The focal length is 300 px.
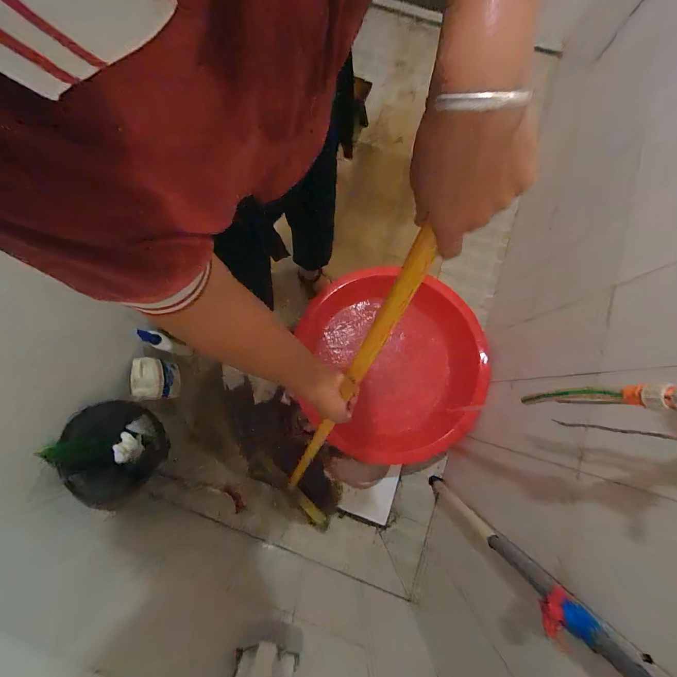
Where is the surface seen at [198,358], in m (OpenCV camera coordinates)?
(-0.574, 0.081, 1.236)

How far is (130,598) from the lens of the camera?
83.3 cm

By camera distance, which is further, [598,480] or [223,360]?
[223,360]

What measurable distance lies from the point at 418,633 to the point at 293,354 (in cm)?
97.7

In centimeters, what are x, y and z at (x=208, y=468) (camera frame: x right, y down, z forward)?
(-47.8, 47.7, 110.7)

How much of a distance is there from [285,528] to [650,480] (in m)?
1.039

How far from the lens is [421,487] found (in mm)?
1157

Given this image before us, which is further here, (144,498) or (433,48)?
(433,48)

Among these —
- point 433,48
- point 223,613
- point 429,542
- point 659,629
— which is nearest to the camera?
point 659,629

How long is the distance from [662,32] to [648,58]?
5.2 cm

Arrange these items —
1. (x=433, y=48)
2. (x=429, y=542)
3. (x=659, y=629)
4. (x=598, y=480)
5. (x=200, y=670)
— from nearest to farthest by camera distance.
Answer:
(x=659, y=629), (x=598, y=480), (x=200, y=670), (x=429, y=542), (x=433, y=48)

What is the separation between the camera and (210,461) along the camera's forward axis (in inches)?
44.21

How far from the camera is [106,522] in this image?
888 millimetres

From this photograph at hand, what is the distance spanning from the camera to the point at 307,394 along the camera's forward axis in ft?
4.082

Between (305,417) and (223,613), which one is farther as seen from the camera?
(305,417)

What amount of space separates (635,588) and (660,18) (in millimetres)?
1304

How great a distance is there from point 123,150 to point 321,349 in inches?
42.93

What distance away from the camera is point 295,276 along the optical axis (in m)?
1.279

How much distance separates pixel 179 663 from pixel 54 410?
2.474 feet

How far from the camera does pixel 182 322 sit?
45.70 inches

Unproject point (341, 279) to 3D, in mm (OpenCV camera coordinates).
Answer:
(12, -256, 1305)

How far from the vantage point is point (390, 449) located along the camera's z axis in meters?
1.115

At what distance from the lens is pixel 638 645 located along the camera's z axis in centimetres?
39.9
